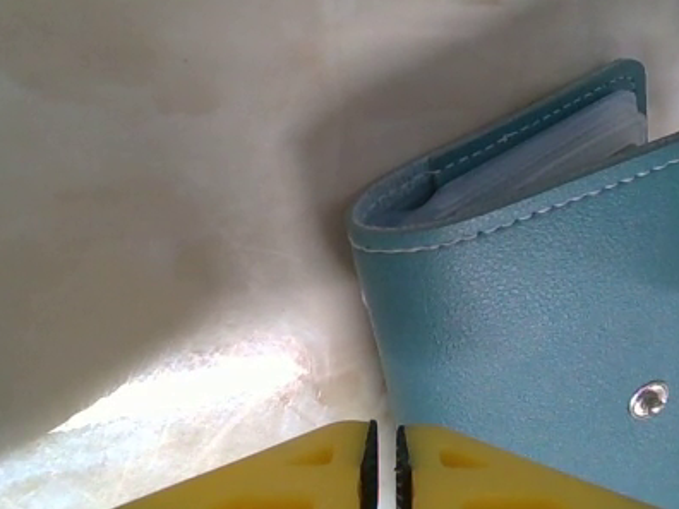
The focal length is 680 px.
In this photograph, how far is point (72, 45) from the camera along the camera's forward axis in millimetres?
84

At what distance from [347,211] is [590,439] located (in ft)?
0.211

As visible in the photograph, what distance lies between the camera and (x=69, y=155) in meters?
0.088

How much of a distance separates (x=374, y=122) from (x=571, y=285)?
0.042 metres

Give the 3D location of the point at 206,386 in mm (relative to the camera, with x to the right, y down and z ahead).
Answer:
(-21, 21, 111)

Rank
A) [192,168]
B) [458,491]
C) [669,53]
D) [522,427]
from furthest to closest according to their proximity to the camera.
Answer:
[669,53] → [522,427] → [192,168] → [458,491]

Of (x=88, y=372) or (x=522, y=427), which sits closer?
(x=88, y=372)

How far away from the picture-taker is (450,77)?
117 mm

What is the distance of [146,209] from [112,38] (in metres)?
0.024

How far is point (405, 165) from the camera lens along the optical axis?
4.61 inches

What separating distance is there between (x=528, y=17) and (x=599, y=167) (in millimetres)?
37

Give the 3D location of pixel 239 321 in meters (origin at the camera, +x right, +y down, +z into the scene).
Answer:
(-0.016, 0.011, 0.110)

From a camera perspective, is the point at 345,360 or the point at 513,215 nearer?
the point at 513,215

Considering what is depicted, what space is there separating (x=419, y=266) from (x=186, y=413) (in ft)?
0.146

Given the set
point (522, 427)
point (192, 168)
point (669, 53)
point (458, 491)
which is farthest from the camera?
point (669, 53)

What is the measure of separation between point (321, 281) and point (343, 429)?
0.112ft

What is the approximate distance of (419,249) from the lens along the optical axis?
9.9 centimetres

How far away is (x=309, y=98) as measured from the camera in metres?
0.104

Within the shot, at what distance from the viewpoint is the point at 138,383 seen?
0.342ft

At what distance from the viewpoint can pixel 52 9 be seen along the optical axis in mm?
81

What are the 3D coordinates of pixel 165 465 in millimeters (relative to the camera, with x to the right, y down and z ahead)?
(-28, 34, 112)

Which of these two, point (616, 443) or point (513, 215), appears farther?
point (616, 443)

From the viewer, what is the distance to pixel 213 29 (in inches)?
3.63
